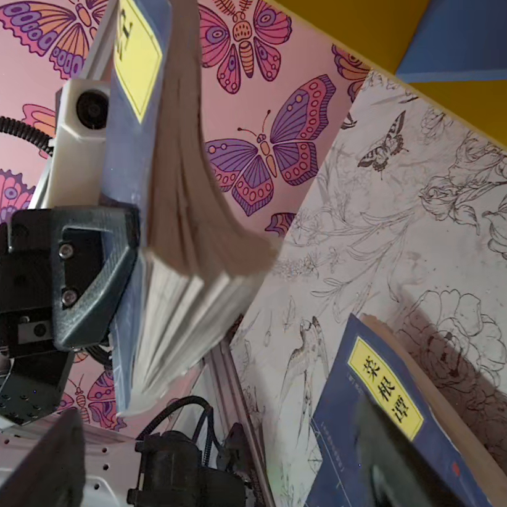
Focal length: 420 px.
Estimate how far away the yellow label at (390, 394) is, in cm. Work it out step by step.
True size: about 8.5 cm
Opposite edges: (354, 346), (418, 431)
Apparent size = sqrt((418 - 354)^2 + (431 - 346)^2) = 106 px
Distance = focal length * true size / apparent size = 420 * 8.5 / 106 = 33.7 cm
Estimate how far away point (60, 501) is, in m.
0.080
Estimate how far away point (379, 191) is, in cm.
52.1
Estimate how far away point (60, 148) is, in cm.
23.5
